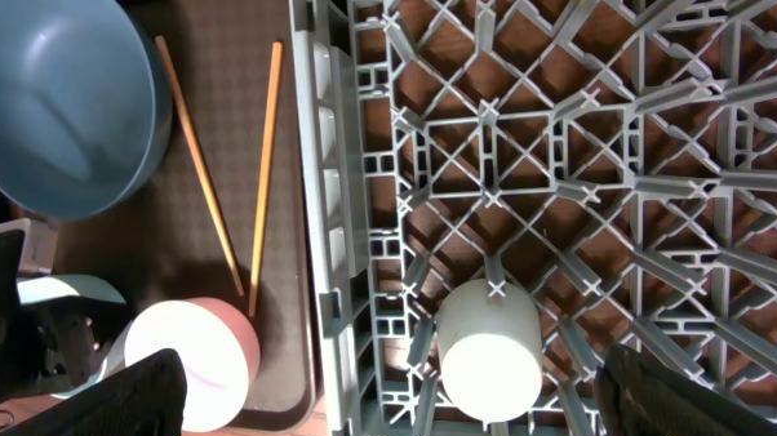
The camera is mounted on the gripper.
Please find the distance between the wooden chopstick located at 183,111 and the gripper's fingertips.
(A) 0.120 metres
(B) 0.207 metres
(C) 0.358 metres
=> (C)
Relative to the gripper's current aim, how far over and up or down is the light-blue bowl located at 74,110?
(A) 0.300 metres to the left; 0.011 metres up
(B) 0.300 metres to the right; 0.011 metres up
=> (A)
how much further does the gripper need to advance to be level with the light-blue bowl
(A) 0.481 metres
(B) 0.335 metres
(C) 0.233 metres
=> (B)
